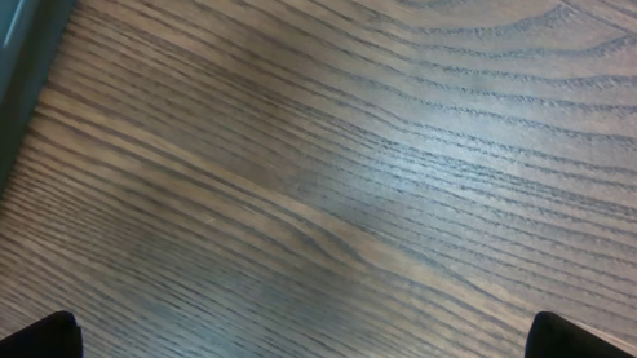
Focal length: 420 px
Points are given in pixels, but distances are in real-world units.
Measure the straight-line distance from the spot at <434, 167> to the spot at <137, 140>. Answer: 5.2 inches
Estimate how far the spot at <516, 107> lies from the spot at <452, 345> in the physical scene. Answer: 4.3 inches
Can you measure the spot at <341, 111> to the spot at <156, 74>? Answer: 3.3 inches
What's the depth to the spot at <452, 345>? Answer: 7.5 inches
What's the distance from my viewpoint to the spot at <516, 107>? Answer: 7.3 inches
Need depth of the spot at <137, 140> from the camera. Answer: 7.2 inches
Say the depth of the spot at <286, 304>. Answer: 7.5 inches
